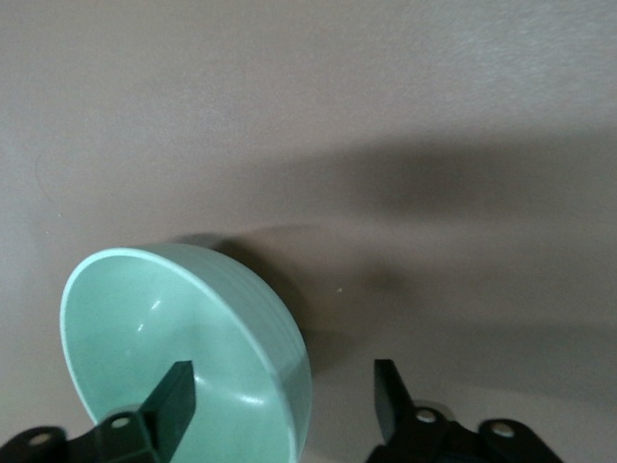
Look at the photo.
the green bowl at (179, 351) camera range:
0.227 m
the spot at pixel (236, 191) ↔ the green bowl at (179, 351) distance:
0.109 m
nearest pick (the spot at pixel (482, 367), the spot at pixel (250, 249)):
the spot at pixel (482, 367)
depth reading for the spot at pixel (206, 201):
0.197 m
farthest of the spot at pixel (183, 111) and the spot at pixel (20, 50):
the spot at pixel (20, 50)
